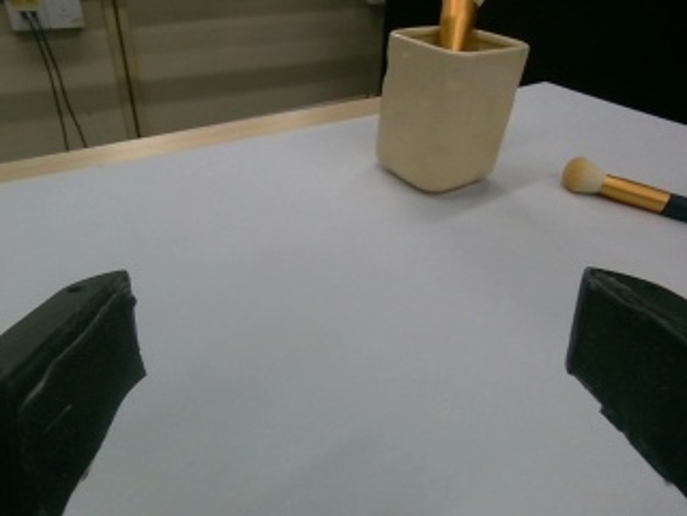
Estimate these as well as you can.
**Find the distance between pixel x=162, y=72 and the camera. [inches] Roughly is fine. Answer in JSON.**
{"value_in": 55}

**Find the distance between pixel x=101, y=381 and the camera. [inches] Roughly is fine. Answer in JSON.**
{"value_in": 3}

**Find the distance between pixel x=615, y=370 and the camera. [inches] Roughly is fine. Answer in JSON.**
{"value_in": 3}

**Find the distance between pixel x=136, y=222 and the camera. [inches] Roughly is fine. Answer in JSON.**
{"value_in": 12}

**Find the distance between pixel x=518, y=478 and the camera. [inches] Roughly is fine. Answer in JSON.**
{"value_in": 8}

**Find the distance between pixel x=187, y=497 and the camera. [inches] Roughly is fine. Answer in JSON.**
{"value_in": 7}

